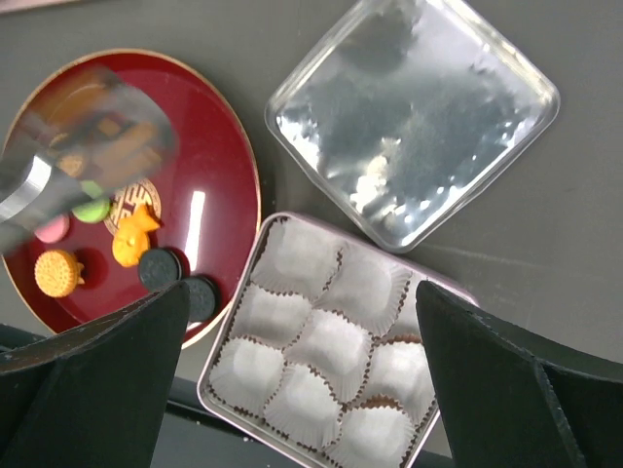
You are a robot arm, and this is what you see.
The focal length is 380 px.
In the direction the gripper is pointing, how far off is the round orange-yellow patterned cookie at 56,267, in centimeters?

14.3 cm along the approach axis.

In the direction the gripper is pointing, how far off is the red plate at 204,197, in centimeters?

18.9 cm along the approach axis.

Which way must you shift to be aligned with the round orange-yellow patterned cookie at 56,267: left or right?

Looks like left.

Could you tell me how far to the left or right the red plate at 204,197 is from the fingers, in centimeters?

From here, 10.0 cm to the left.

